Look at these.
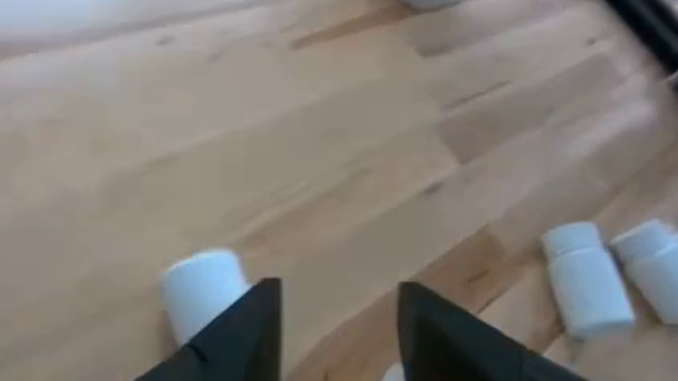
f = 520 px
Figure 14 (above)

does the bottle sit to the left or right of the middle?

right

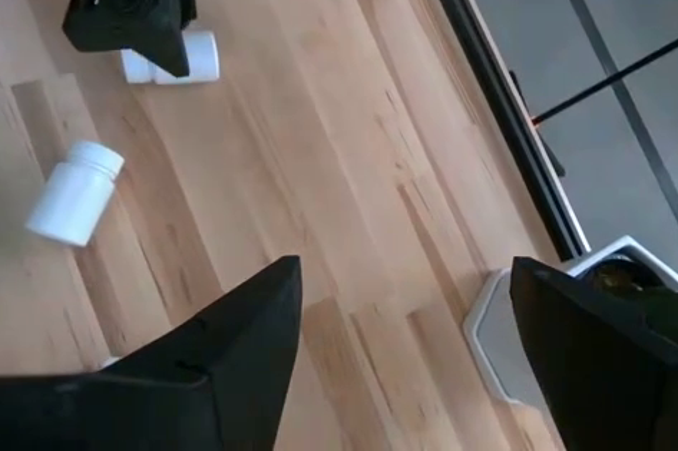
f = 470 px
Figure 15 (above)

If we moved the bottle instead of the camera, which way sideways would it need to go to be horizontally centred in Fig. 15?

right

